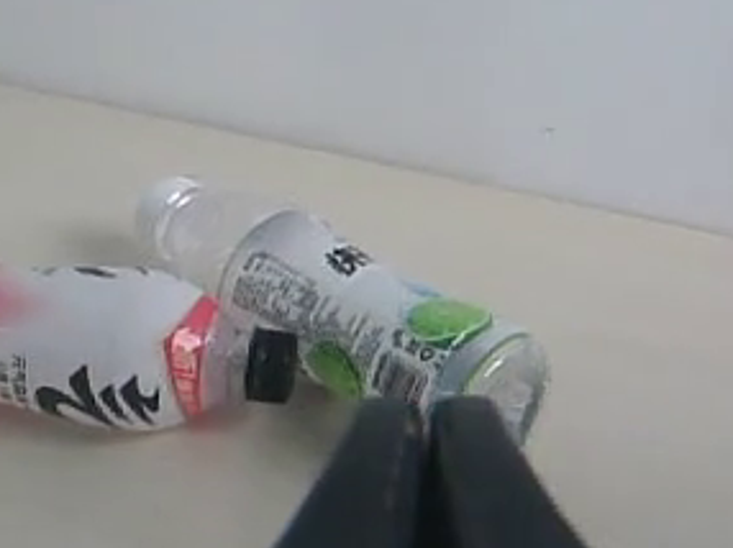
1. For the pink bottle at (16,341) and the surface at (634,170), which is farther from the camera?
The surface at (634,170)
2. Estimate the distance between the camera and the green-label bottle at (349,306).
0.542 meters
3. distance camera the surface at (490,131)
0.757 meters
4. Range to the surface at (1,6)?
0.812 meters
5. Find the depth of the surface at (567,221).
0.739 meters
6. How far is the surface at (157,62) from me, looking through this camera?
0.800 meters
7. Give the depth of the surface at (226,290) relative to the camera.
0.580 meters
